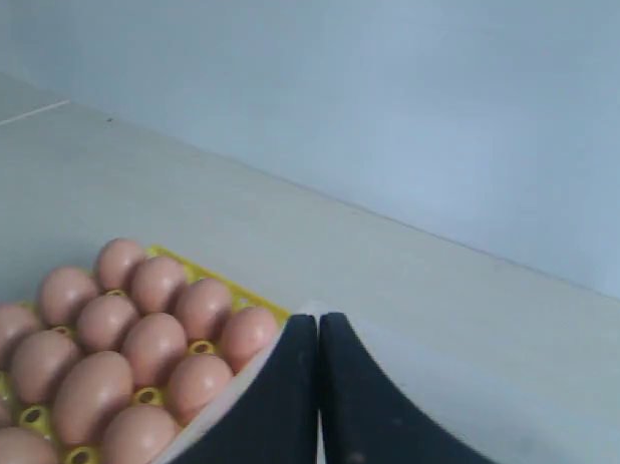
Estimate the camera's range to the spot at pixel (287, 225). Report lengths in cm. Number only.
56.3

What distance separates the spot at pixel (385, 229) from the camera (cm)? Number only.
56.0

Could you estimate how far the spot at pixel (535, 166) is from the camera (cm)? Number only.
43.9

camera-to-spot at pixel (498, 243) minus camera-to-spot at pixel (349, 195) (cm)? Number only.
-8.6

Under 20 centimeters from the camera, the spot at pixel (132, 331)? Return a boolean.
False

